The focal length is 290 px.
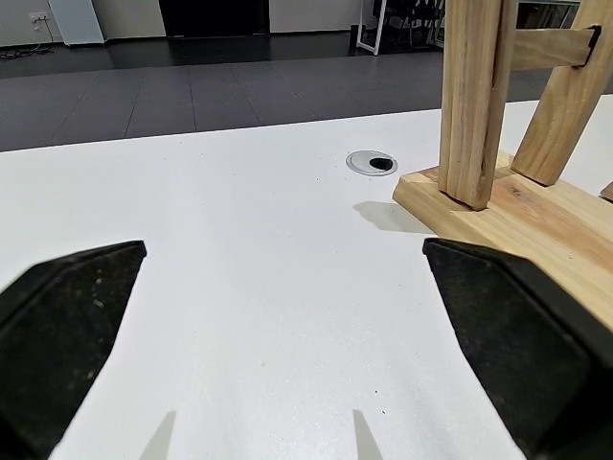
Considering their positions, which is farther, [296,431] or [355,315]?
[355,315]

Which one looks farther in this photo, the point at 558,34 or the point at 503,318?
the point at 558,34

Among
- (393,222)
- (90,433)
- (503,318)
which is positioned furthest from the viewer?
(393,222)

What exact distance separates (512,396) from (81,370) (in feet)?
0.322

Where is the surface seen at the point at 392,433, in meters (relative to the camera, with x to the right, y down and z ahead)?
(0.045, 0.097, 0.148)

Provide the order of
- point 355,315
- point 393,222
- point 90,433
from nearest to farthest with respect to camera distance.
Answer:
point 90,433, point 355,315, point 393,222

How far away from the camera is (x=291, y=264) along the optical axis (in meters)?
0.237

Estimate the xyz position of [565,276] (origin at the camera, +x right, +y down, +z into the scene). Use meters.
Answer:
(0.179, 0.023, 0.198)

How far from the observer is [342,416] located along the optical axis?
153 mm

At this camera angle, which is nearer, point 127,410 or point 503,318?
point 503,318

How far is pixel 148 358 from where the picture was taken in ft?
0.569

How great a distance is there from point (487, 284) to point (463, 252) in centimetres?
1.1

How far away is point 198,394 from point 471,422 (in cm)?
14.6

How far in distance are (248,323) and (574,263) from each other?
235 millimetres

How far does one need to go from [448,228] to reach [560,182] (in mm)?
150

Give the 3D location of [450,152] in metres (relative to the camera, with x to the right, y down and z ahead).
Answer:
(0.124, -0.076, 0.246)

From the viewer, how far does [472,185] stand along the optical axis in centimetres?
24.1

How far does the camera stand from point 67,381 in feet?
0.213

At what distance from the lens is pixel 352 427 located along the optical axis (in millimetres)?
149

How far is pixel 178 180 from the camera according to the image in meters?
0.336

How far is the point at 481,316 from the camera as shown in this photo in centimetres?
7.1

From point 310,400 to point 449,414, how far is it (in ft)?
0.244

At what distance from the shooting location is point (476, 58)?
19.5cm
